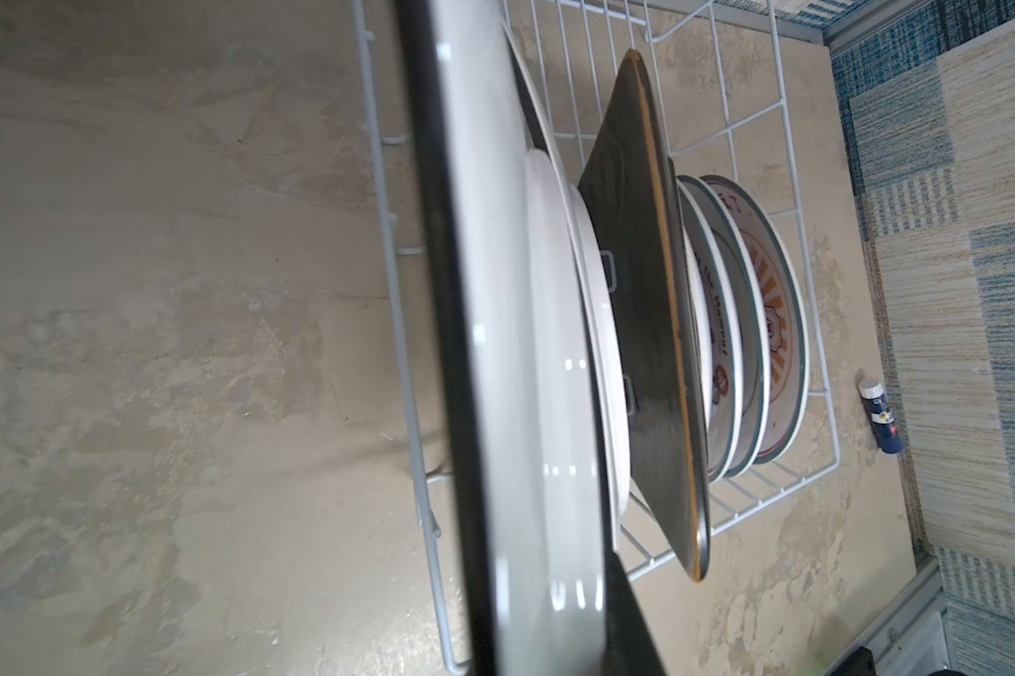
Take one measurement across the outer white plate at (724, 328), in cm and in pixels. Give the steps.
Physical size ≈ 12.4 cm
Edge pixels: (704, 215), (729, 464)
Size in the image = √((729 - 704)² + (464 - 215)²) = 250 px
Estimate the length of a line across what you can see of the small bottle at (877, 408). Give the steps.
Physical size ≈ 10.4 cm
Edge pixels: (867, 379), (894, 453)
Size in the image = √((894 - 867)² + (453 - 379)²) = 79 px
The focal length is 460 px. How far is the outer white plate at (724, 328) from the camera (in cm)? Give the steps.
Distance = focal length · physical size / size in the image = 460 · 12.4 / 250 = 22.8 cm
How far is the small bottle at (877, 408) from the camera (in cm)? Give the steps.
Distance = focal length · physical size / size in the image = 460 · 10.4 / 79 = 60.6 cm
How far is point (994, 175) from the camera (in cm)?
55.5
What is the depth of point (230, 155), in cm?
28.1
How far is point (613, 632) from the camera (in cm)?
7.2
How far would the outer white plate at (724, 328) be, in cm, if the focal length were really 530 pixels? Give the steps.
Distance = focal length · physical size / size in the image = 530 · 12.4 / 250 = 26.3 cm
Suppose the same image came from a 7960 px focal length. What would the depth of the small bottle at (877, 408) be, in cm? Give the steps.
Distance = focal length · physical size / size in the image = 7960 · 10.4 / 79 = 1047.9 cm
